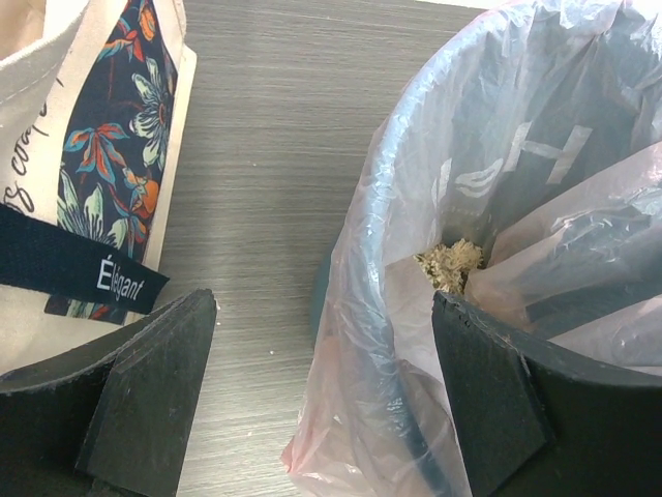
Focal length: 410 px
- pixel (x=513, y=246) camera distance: 12.8 in
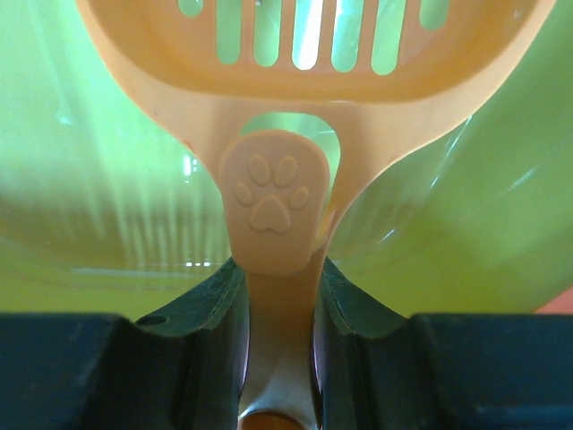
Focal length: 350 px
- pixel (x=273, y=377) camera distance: 4.3 in
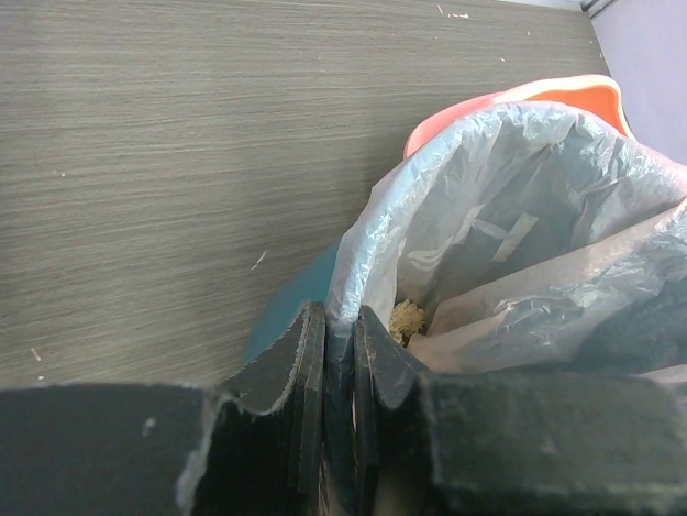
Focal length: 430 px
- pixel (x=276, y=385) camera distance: 3.0 in
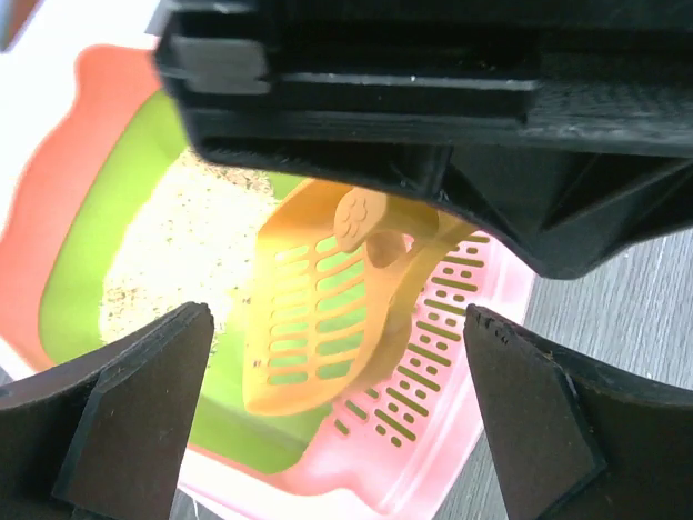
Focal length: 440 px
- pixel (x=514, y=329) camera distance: 4.5 in
